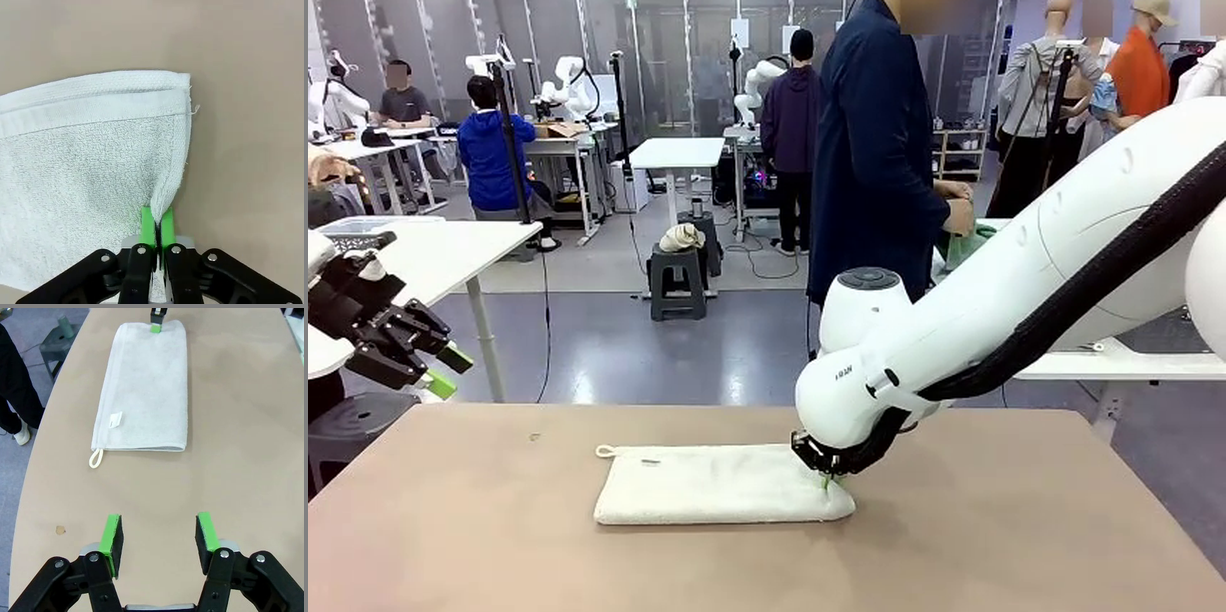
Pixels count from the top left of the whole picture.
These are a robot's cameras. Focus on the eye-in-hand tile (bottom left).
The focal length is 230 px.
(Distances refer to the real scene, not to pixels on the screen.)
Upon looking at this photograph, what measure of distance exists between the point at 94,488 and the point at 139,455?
0.322 feet

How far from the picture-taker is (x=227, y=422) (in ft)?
1.356

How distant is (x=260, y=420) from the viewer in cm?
41.0

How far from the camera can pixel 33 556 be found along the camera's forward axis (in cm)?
35.2

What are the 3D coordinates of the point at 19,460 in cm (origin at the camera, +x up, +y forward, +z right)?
(0.2, 142.8, -93.0)

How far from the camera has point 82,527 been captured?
1.200 ft

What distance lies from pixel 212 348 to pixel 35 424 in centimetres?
118.0

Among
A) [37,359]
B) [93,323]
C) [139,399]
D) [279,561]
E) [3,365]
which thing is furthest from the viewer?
[37,359]

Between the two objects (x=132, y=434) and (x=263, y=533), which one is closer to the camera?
(x=263, y=533)

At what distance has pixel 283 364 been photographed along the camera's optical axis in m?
0.458

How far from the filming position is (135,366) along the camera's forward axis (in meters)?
0.474

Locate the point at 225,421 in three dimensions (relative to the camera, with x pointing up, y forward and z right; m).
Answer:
(0.074, 0.415, 0.139)

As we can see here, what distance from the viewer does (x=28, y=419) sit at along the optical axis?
1.204m

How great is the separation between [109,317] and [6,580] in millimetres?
1561

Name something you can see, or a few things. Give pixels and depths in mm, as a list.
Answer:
- towel (144, 384): 456 mm

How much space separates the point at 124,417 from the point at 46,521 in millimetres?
241

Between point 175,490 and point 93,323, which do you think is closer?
point 175,490

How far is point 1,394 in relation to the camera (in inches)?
37.34
